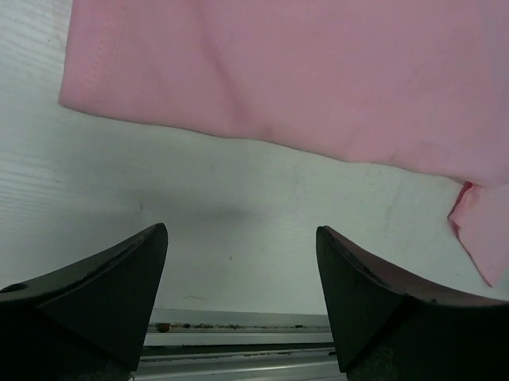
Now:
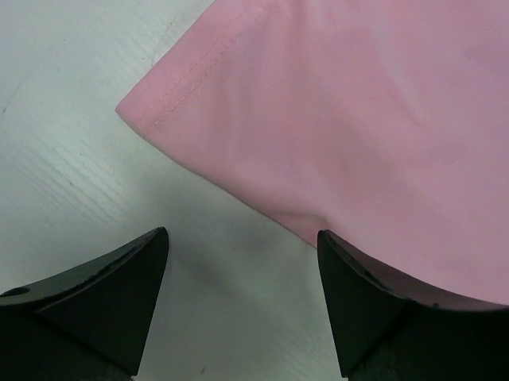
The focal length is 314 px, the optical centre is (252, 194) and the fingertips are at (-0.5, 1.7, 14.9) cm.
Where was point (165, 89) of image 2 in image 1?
[92, 63]
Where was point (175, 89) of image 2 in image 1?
[100, 60]
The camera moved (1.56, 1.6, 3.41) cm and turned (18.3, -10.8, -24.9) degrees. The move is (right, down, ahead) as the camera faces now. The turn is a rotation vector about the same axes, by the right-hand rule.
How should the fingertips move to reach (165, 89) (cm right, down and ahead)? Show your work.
Same point in image 1: (92, 63)
Lens distortion: small
Without the rotation = (92, 63) rotated by (-18.3, 10.8, 24.9) degrees = (209, 137)
Disparity in y = 137 - 89 = 48 px
Pixels from centre = 137 - 194 = -57 px
Depth = (focal length * move down - pixels from centre * move ahead) / disparity = (314 * 1.6 - (-57) * 3.41) / 48 = (502.4 - (-194.37)) / 48 = 696.77 / 48 = 14.5 cm
Right of the camera = (x - centre x) * depth / focal length = (165 - 252) * 14.5 / 314 = -4.0 cm
Down from the camera = (y - centre y) * depth / focal length = (89 - 194) * 14.5 / 314 = -4.8 cm
Offset = (right, down, depth) - fingertips = (-4.0, -4.8, 14.5) - (-0.5, 1.7, 14.9) = (-3.5, -6.5, -0.4) cm
If I closed now, would that point be between the fingertips? no
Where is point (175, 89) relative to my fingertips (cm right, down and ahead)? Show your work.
Same point in image 1: (100, 60)
Lens distortion: small
Without the rotation = (100, 60) rotated by (-18.3, 10.8, 24.9) degrees = (216, 138)
Disparity in y = 138 - 89 = 49 px
Pixels from centre = 138 - 194 = -56 px
Depth = (focal length * move down - pixels from centre * move ahead) / disparity = (314 * 1.6 - (-56) * 3.41) / 49 = (502.4 - (-190.96)) / 49 = 693.36 / 49 = 14.2 cm
Right of the camera = (x - centre x) * depth / focal length = (175 - 252) * 14.2 / 314 = -3.5 cm
Down from the camera = (y - centre y) * depth / focal length = (89 - 194) * 14.2 / 314 = -4.7 cm
Offset = (right, down, depth) - fingertips = (-3.5, -4.7, 14.2) - (-0.5, 1.7, 14.9) = (-3.0, -6.4, -0.7) cm
If I closed now, would that point be between the fingertips? no
